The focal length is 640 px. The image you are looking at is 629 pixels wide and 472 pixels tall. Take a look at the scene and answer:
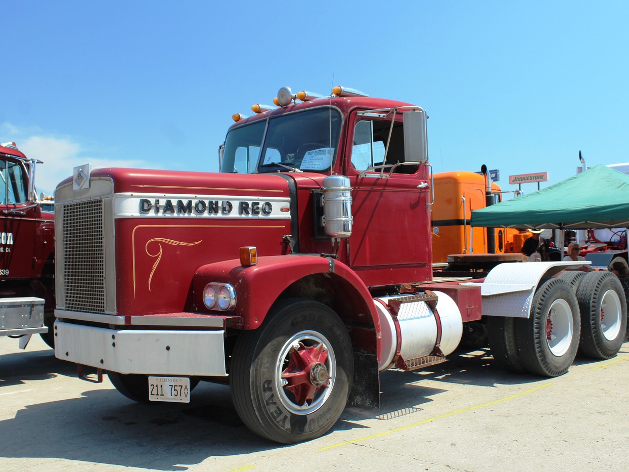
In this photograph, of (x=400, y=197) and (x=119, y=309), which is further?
(x=400, y=197)

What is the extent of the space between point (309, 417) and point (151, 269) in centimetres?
164

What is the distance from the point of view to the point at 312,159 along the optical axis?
5.86 meters

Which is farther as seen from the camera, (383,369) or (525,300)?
(525,300)

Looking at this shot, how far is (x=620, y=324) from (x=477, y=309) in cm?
310

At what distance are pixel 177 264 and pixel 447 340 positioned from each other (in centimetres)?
279

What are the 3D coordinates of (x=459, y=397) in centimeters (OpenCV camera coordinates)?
(146, 163, 637)

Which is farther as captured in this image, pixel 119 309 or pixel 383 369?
pixel 383 369

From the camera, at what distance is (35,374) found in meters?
8.60

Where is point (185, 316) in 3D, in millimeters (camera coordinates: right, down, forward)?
(-916, 572, 4554)

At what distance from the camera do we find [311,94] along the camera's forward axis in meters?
6.16

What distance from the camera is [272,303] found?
4719 millimetres

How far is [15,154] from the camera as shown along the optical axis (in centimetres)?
856

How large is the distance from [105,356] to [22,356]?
642 cm

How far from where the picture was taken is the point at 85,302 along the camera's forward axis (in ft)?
16.4

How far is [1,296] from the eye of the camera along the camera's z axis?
829 cm

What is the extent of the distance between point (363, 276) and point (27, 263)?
193 inches

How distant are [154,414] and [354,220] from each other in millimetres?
2627

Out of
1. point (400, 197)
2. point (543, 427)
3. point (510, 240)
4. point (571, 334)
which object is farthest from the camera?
point (510, 240)

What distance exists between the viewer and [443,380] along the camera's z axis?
24.0ft

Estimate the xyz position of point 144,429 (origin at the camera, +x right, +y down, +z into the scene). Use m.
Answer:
(-1.47, 1.67, 5.52)

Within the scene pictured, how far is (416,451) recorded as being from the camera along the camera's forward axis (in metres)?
4.61

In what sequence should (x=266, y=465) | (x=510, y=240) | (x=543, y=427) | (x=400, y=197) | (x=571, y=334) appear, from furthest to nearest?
(x=510, y=240), (x=571, y=334), (x=400, y=197), (x=543, y=427), (x=266, y=465)
